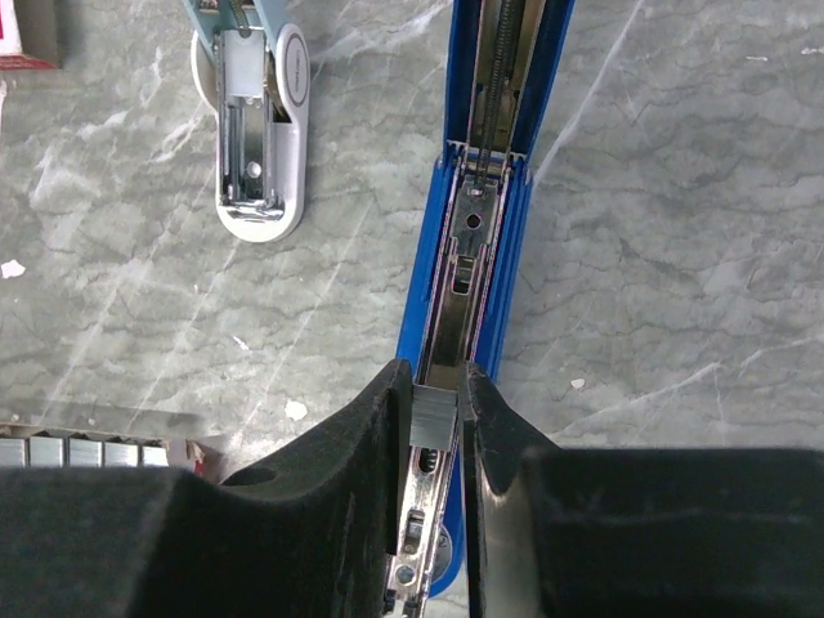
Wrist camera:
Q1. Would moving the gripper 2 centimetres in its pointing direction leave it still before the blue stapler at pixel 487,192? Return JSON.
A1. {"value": true}

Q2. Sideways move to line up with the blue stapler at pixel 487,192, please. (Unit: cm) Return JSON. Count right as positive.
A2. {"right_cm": 1.4}

